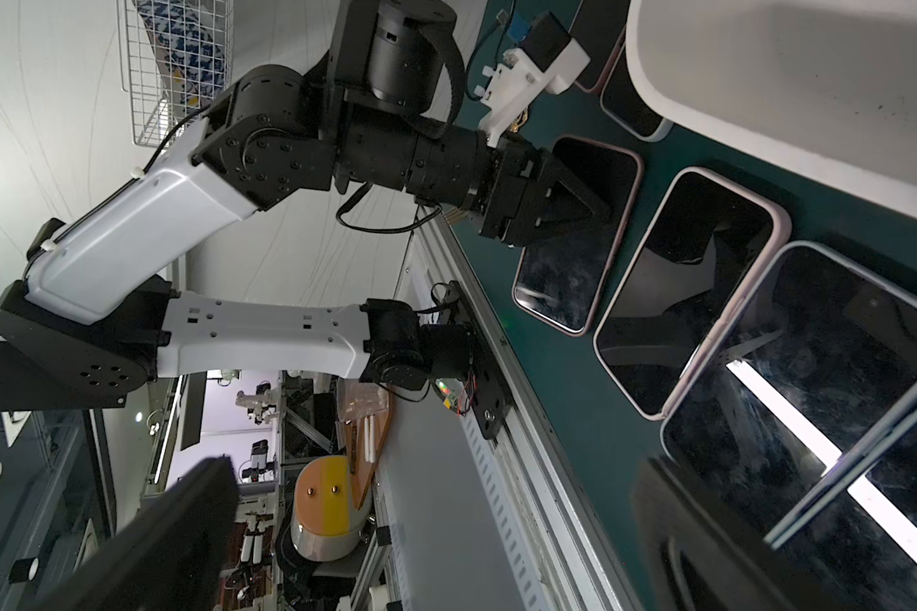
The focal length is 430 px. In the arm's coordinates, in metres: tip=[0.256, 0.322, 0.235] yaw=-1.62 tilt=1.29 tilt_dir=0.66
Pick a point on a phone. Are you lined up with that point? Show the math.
Phone: at (715, 234)
Going straight down, the gripper lands at: (914, 458)
Error right in the image: about -0.056 m
Error up in the image: about 0.112 m
Image right, in the arm's axes = (cos(yaw), sin(yaw)) = (cos(-1.62), sin(-1.62)) = (-0.049, -0.999)
Image up, in the arm's axes = (-sin(yaw), cos(yaw)) = (0.999, -0.049)
Move = error right * image right + error up * image up = -0.056 * (-0.049, -0.999) + 0.112 * (0.999, -0.049) = (0.115, 0.050) m
Goal = tip + move = (0.256, 0.322) + (0.115, 0.050) = (0.371, 0.372) m
Distance to move = sqrt(0.115^2 + 0.050^2) = 0.125 m
Lined up (within 0.02 m)? 0.125 >= 0.02, so no
